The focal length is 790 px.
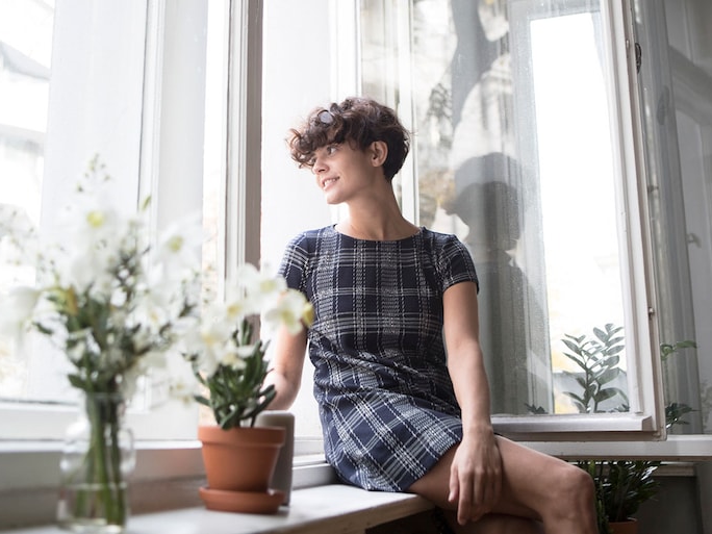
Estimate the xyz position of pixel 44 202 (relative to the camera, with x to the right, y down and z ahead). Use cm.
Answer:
(-53, -11, 134)

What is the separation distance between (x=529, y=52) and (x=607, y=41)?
0.81ft

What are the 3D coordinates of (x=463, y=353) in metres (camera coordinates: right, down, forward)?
(0.23, 0.18, 1.70)

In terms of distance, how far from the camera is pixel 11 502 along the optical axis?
102 centimetres

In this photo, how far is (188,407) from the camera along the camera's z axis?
3.09 feet

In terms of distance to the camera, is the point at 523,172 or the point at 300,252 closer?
the point at 300,252

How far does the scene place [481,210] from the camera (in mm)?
2278

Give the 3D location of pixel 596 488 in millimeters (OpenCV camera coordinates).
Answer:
(703, 647, 2336)

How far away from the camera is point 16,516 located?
3.36 feet

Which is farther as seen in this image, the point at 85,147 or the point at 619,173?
the point at 619,173

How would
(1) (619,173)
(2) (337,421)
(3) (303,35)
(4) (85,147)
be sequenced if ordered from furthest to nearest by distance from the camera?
(3) (303,35) > (1) (619,173) > (2) (337,421) > (4) (85,147)

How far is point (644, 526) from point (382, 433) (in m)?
1.57

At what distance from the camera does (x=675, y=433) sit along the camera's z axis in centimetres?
225

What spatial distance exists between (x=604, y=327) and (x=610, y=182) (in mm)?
388

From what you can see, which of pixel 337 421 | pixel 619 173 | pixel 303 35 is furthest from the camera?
pixel 303 35

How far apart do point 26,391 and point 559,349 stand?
1399 mm

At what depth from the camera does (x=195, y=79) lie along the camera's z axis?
5.50 ft

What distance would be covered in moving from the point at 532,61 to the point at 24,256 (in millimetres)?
1742

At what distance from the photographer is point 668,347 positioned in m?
2.37

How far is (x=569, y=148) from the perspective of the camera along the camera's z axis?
7.26ft

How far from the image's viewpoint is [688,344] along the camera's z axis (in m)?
2.40

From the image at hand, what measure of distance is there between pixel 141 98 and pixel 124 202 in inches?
8.9
